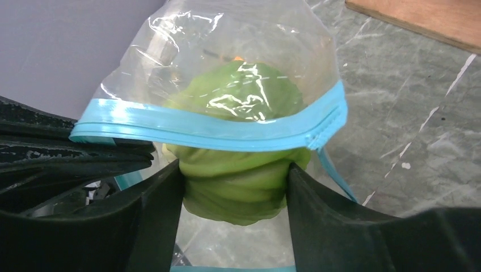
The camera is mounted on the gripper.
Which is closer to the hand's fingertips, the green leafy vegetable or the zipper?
I'd say the green leafy vegetable.
